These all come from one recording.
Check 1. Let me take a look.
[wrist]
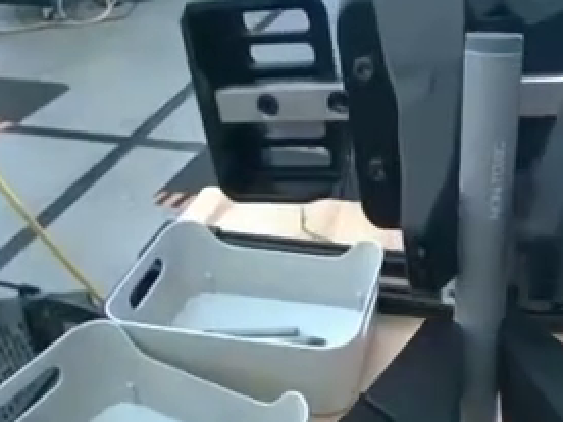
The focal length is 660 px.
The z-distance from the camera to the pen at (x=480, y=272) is 0.090 m.
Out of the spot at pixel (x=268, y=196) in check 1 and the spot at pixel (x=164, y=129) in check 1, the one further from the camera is the spot at pixel (x=164, y=129) in check 1.
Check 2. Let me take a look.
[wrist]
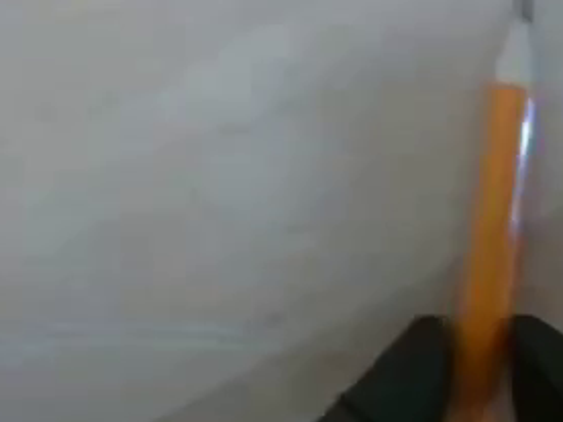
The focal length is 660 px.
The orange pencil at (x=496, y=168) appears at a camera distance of 0.097 m.
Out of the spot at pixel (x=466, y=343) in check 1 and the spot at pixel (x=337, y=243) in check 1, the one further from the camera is the spot at pixel (x=337, y=243) in check 1.
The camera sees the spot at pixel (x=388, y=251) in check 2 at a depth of 0.103 m.
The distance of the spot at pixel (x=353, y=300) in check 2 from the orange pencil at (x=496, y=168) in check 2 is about 0.031 m.
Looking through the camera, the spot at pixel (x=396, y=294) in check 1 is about 0.605 m away.
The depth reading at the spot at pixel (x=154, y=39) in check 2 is 0.104 m.
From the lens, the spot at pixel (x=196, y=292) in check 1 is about 0.641 m away.
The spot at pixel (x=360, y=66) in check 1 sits 0.150 m from the camera.
